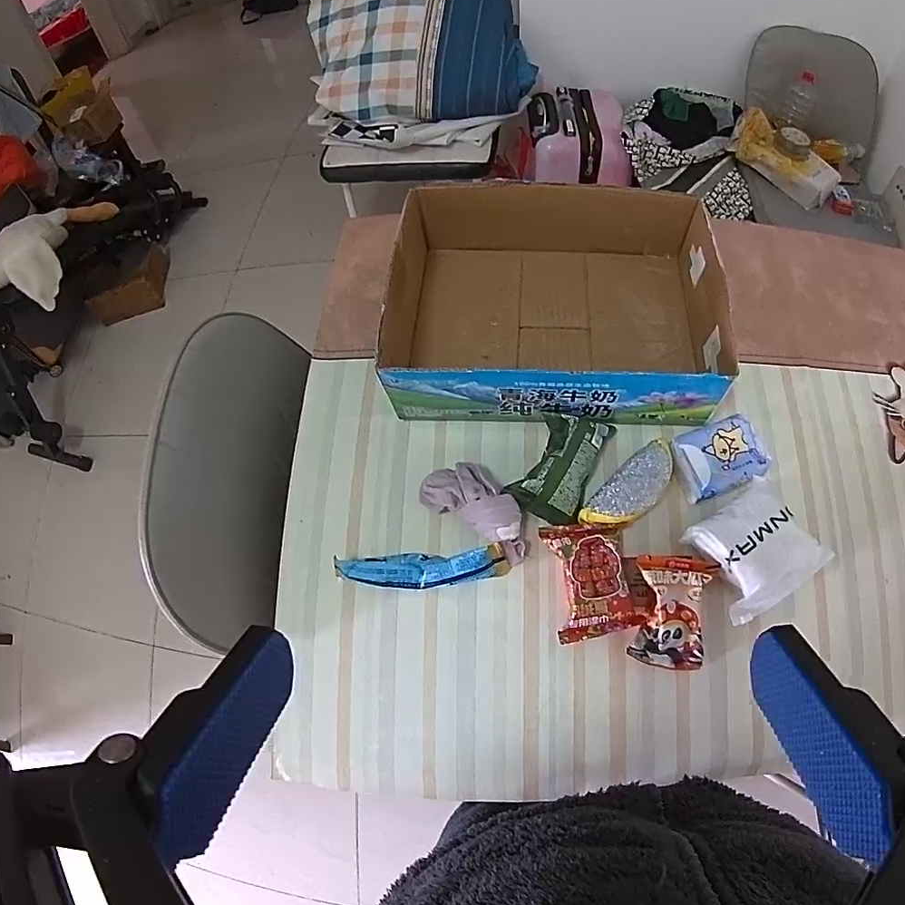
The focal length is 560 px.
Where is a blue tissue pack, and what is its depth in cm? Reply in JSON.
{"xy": [726, 457], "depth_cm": 53.8}
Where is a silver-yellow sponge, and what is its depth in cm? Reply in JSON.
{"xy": [631, 484], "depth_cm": 52.2}
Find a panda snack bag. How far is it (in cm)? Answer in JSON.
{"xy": [676, 611], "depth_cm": 48.0}
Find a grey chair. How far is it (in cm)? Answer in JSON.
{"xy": [228, 466], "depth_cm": 50.4}
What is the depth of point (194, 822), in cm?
6.5
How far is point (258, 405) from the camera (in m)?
0.558
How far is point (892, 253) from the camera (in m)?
0.684
